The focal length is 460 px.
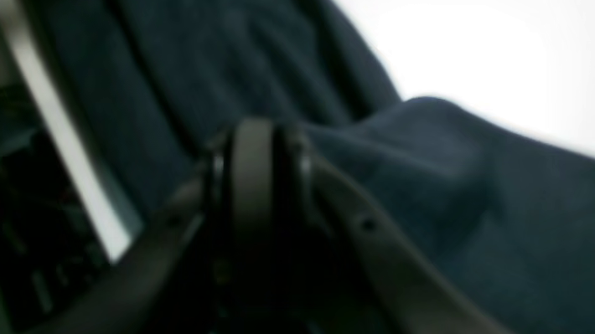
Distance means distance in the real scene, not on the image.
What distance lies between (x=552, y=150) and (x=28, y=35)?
29.2cm

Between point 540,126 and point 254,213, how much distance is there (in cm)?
20.5

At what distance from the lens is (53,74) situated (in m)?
0.25

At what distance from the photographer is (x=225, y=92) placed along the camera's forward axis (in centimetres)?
24.6

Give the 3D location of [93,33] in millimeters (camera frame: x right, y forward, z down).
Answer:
(-115, 255, -75)

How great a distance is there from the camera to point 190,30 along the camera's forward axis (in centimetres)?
26.1

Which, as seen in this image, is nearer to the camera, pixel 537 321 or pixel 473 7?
pixel 537 321

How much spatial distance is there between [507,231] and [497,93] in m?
0.07

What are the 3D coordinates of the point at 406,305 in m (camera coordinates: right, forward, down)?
(0.015, 0.064, 0.019)

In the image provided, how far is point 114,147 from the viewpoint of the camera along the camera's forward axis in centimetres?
22.5

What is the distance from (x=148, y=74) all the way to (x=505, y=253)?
0.20m

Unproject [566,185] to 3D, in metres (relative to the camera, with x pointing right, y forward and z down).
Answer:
(0.133, 0.236, 0.010)

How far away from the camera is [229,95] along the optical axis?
0.803 ft

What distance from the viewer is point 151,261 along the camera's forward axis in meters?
0.07

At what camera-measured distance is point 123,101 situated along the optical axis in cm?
23.7

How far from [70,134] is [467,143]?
0.20m

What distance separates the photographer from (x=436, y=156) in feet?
0.77

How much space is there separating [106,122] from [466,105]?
0.19 meters

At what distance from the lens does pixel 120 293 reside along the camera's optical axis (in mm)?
65

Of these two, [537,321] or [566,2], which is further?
[566,2]
